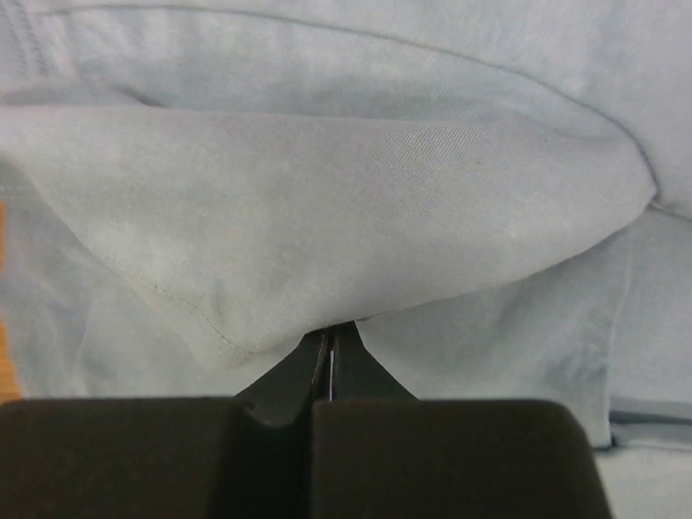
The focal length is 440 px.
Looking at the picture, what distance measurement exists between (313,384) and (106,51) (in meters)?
0.15

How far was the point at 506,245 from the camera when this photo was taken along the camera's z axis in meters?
0.12

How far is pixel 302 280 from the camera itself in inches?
5.18

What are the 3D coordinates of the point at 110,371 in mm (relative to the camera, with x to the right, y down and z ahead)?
(-115, 55, 214)

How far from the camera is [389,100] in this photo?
0.14 m

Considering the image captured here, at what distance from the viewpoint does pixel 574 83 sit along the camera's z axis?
125 mm

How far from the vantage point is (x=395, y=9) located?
132 millimetres

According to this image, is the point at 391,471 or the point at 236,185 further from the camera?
the point at 236,185

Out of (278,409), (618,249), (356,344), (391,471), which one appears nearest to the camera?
(391,471)

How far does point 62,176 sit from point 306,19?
0.09 meters

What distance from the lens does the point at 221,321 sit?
0.458 ft

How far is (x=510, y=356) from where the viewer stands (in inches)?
6.16

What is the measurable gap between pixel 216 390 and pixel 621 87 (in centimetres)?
18.9

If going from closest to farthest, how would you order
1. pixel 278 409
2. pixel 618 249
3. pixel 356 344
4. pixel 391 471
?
pixel 391 471, pixel 278 409, pixel 356 344, pixel 618 249

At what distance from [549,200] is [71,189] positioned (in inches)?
5.48

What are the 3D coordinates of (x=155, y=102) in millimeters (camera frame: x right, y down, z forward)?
(-72, -59, 168)

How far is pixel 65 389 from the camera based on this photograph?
0.23 metres

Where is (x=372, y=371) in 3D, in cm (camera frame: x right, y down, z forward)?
(0.6, 2.4, 9.5)

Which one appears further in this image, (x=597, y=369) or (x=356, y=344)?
(x=597, y=369)

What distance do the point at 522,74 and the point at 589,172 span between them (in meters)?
0.04

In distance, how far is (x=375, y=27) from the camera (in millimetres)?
135

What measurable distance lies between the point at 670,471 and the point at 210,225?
17.9 centimetres

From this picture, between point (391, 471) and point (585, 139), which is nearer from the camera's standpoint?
point (391, 471)
